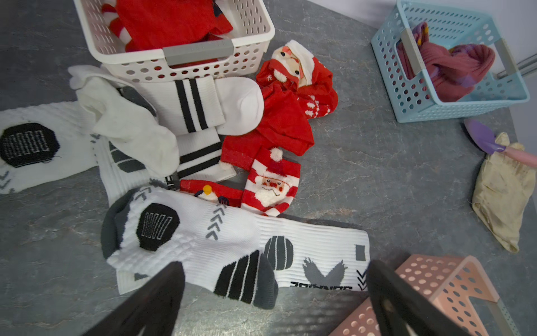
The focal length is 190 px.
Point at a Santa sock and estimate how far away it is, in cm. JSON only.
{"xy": [271, 188], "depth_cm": 27.1}
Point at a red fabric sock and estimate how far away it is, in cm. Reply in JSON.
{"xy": [207, 190], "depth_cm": 24.4}
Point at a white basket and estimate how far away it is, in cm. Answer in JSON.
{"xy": [239, 50], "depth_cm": 25.6}
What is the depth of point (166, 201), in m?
0.22
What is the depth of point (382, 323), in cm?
8.1
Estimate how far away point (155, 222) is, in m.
0.20
